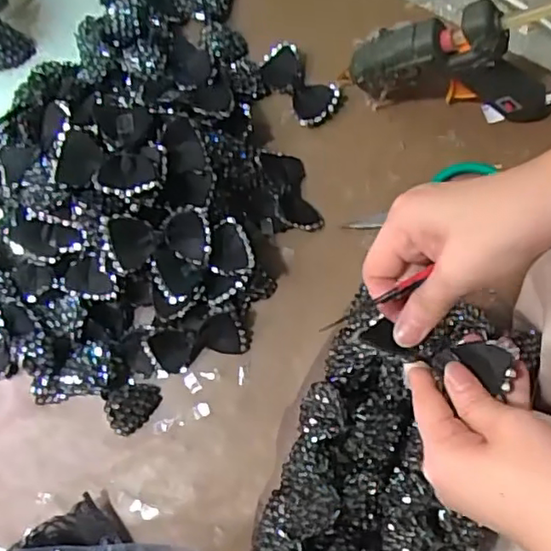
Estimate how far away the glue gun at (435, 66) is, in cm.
59.5
